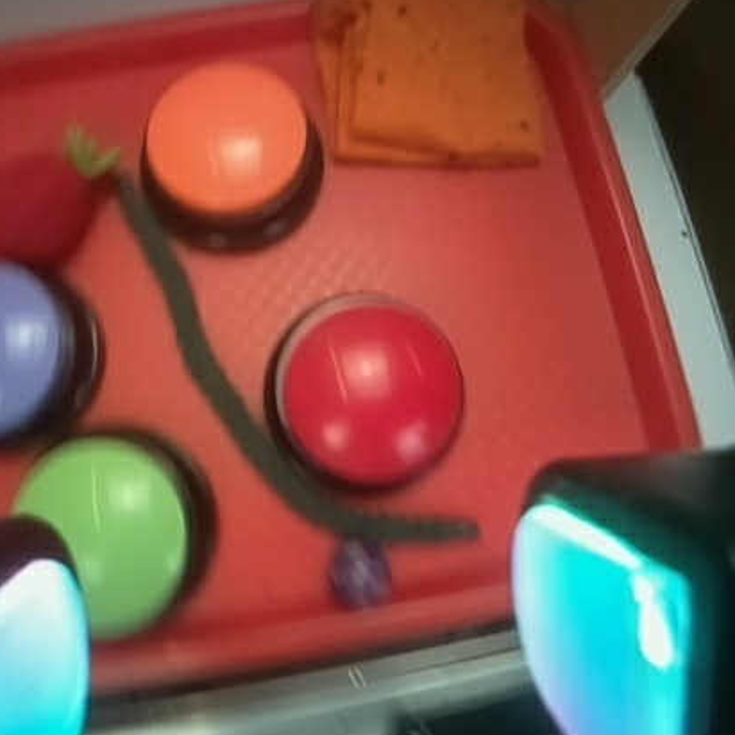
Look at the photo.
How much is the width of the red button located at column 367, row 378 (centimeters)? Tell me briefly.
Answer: About 7.7 cm, judging by the image.
